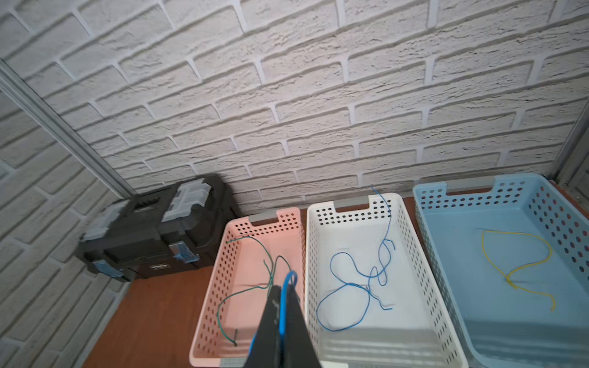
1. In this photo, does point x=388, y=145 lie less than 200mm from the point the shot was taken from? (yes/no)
no
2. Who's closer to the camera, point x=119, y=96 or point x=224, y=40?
point x=224, y=40
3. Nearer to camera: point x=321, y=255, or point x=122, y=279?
point x=321, y=255
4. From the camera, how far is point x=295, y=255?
around 518mm
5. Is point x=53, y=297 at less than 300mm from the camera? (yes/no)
no
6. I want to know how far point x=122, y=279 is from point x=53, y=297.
around 141mm
